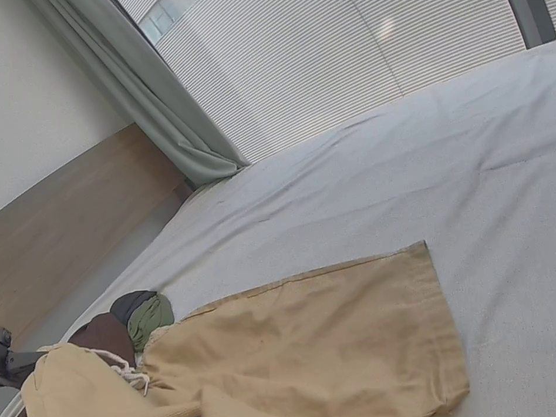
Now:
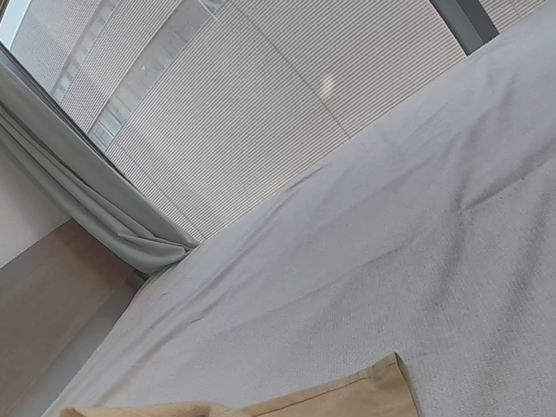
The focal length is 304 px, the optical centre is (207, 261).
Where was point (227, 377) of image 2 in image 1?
[301, 254]
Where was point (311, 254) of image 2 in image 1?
[367, 181]
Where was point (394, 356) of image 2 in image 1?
[423, 242]
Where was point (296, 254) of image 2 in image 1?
[354, 180]
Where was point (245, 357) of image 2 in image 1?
[314, 243]
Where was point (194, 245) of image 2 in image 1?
[246, 163]
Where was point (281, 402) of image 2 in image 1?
[347, 265]
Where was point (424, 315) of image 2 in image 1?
[442, 225]
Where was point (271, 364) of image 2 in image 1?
[337, 246]
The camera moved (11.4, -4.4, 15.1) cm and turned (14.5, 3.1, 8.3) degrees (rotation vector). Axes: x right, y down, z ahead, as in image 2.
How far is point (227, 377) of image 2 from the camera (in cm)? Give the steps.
In image 1: (301, 254)
Lens distortion: small
Corrected for the turn = (301, 254) rotated by (-14.5, -3.1, -8.3) degrees = (289, 319)
Disparity in x = 289 - 227 = 62 px
Pixels from centre = 289 - 207 = 82 px
Depth = (focal length × move right - pixels from centre × move ahead) / disparity = (304 × 11.4 - 82 × 15.1) / 62 = (3465.6 - 1238.2) / 62 = 2227.4 / 62 = 35.9 cm
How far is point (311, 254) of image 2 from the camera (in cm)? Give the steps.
In image 1: (367, 181)
Lens distortion: too large to triangulate
Depth ≈ 44.9 cm
